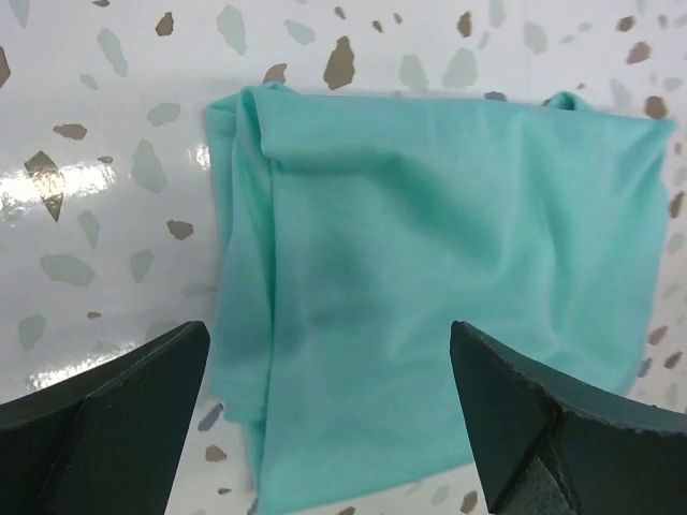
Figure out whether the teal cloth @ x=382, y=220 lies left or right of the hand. My answer: right.
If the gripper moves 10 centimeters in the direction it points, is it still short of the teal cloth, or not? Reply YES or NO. NO
